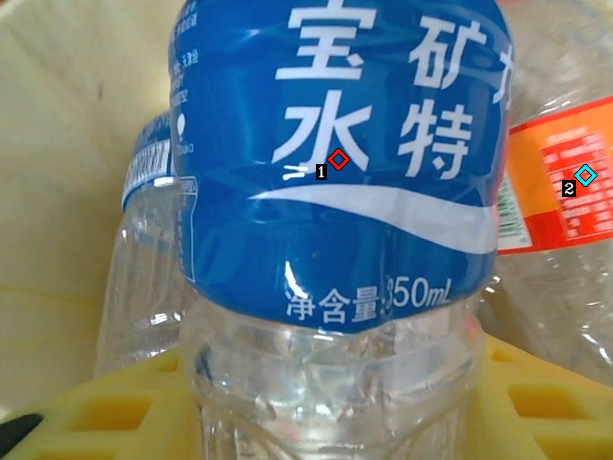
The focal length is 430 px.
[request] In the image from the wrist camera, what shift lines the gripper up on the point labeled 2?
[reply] 0.079 meters to the right / 0.023 meters up
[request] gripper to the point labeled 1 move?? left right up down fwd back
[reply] 0.001 meters to the right / 0.051 meters up / 0.012 meters back
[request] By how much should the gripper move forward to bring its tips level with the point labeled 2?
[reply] 0.053 meters
